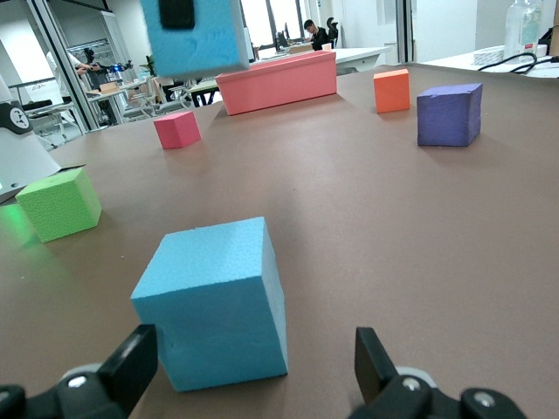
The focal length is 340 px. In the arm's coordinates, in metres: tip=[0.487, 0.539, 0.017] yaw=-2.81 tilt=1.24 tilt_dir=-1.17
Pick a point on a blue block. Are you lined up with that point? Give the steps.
Blue block: at (449, 109)
Where the gripper would land, going straight down: (259, 333)
Offset right in the picture ≈ 0.215 m
Offset up in the picture ≈ 0.274 m
Picture right, in the arm's axes = (cos(yaw), sin(yaw)) = (cos(-2.81), sin(-2.81)) = (-0.946, -0.326)
Picture up, in the arm's axes = (-sin(yaw), cos(yaw)) = (0.326, -0.946)
Move = offset right × picture right + offset up × picture up = 0.215 × (-0.946, -0.326) + 0.274 × (0.326, -0.946) = (-0.114, -0.329) m
Goal = tip + move = (0.487, 0.539) + (-0.114, -0.329) = (0.373, 0.210) m
Length of the move = √((-0.114)² + (-0.329)²) = 0.348 m
Lined up (within 0.02 m)? 0.348 ≥ 0.02, so no
